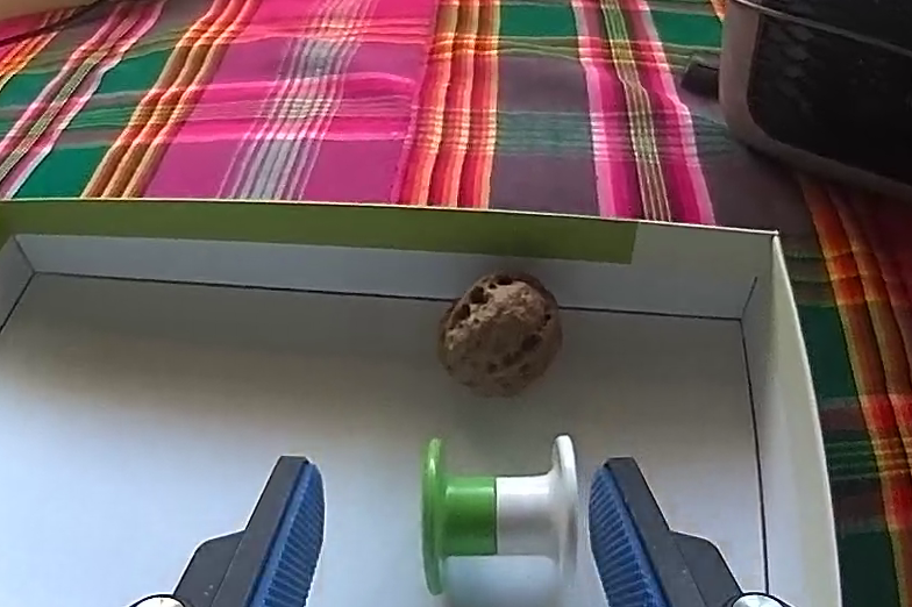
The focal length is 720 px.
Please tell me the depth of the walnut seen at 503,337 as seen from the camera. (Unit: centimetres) roughly 16.5 centimetres
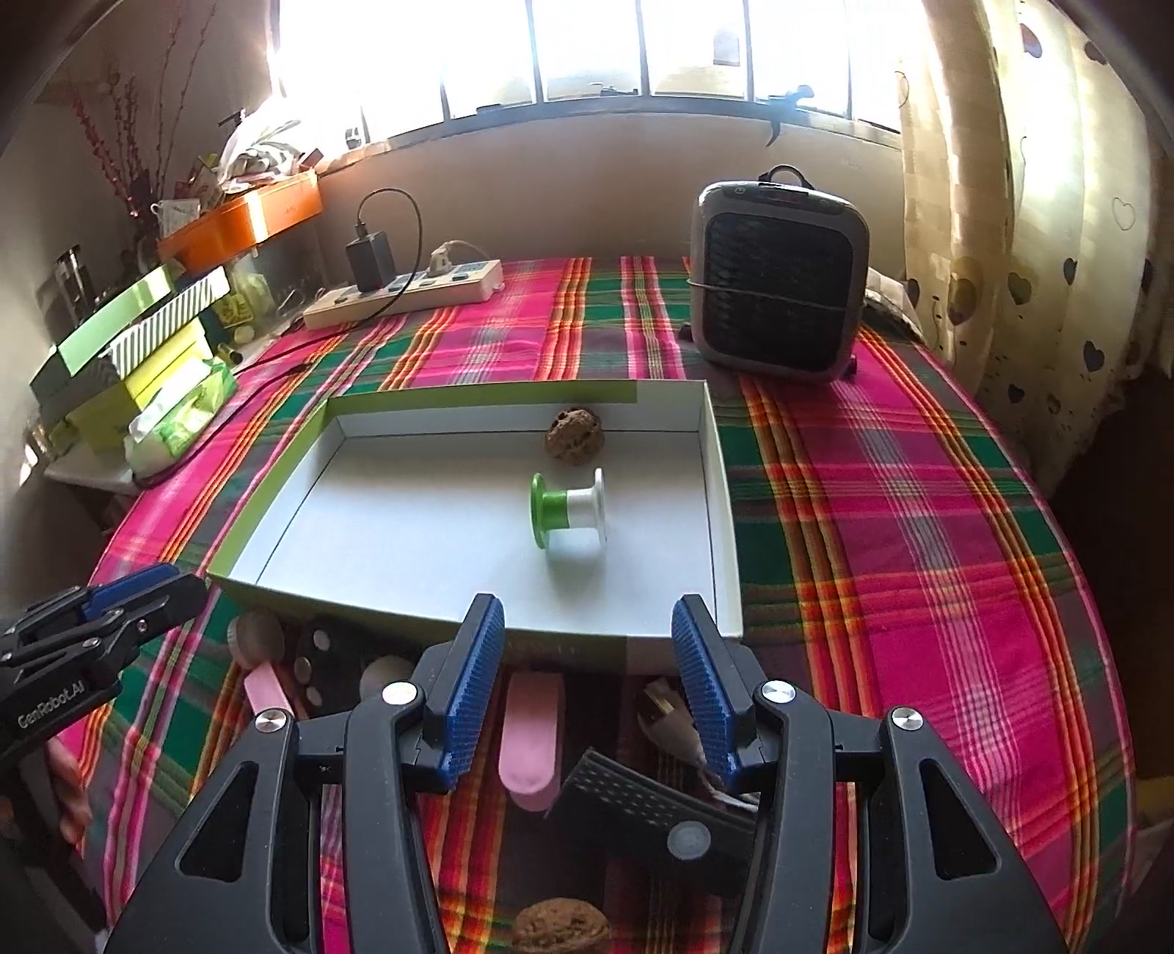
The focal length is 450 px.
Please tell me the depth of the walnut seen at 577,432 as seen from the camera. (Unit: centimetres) roughly 22.3 centimetres
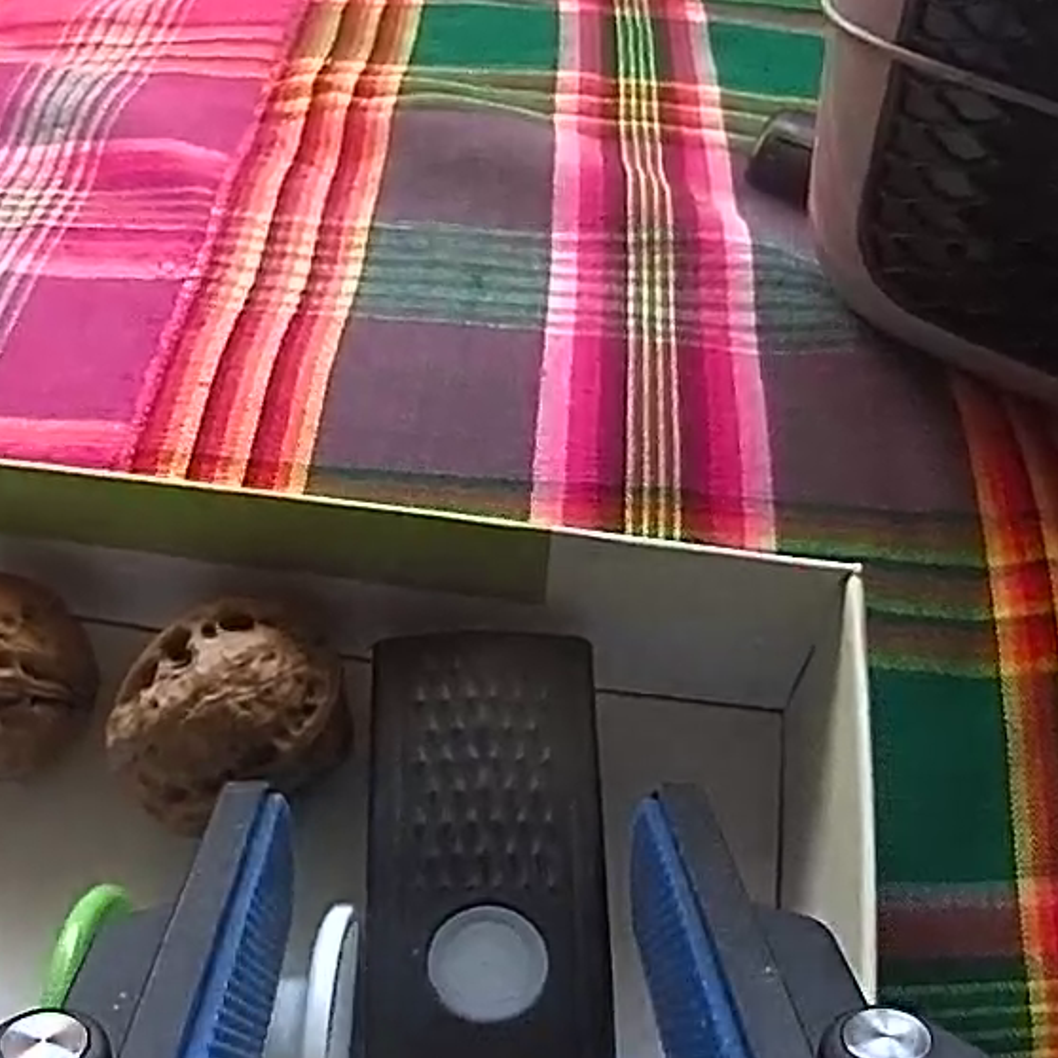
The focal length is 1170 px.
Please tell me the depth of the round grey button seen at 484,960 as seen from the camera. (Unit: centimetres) roughly 11.6 centimetres
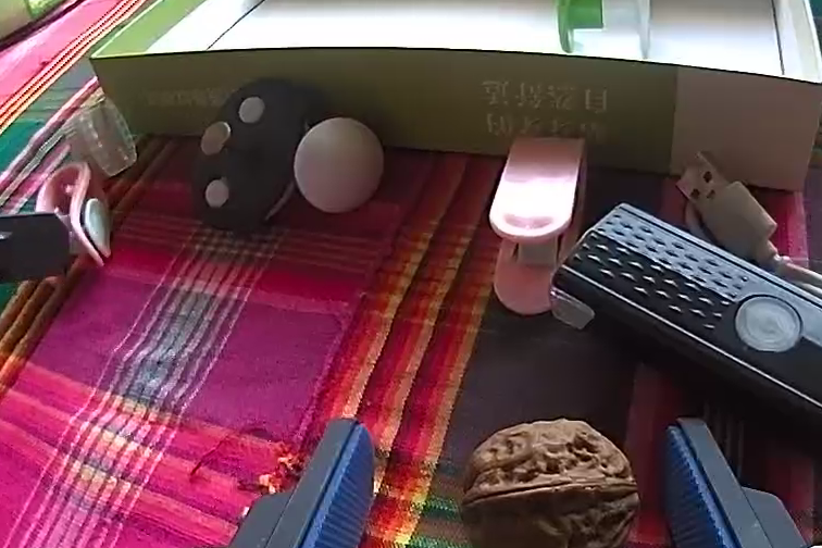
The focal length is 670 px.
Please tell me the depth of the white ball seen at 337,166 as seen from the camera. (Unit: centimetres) roughly 16.9 centimetres
